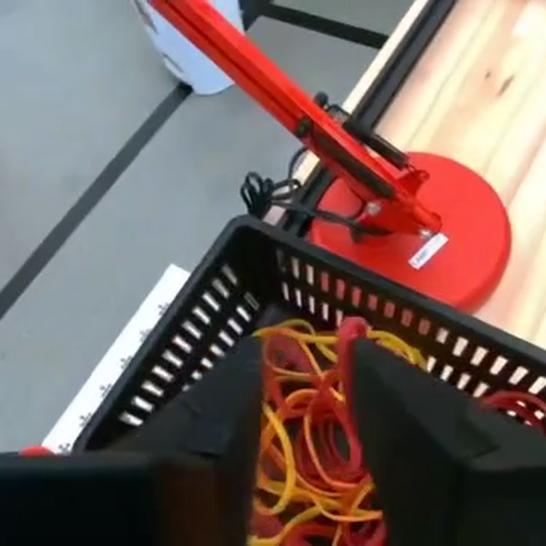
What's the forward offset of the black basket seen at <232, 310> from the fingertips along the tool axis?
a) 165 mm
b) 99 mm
b)
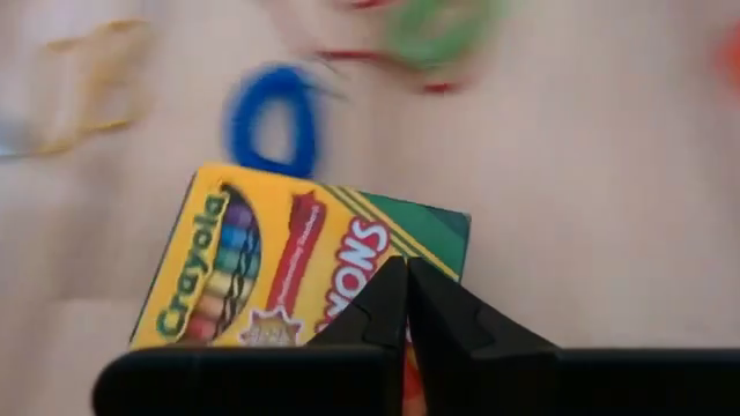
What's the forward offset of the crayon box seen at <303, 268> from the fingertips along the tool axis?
6 mm.
